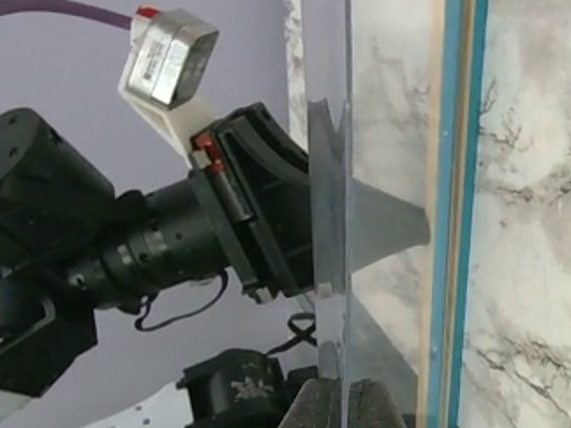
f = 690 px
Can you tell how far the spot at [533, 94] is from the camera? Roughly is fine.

~30 cm.

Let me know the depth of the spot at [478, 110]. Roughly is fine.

~35 cm.

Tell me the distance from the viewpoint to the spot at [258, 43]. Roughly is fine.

~77 cm.

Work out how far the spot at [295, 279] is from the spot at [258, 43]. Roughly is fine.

~45 cm.

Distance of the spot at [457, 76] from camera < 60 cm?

Yes.

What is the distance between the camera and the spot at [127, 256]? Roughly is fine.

~40 cm.

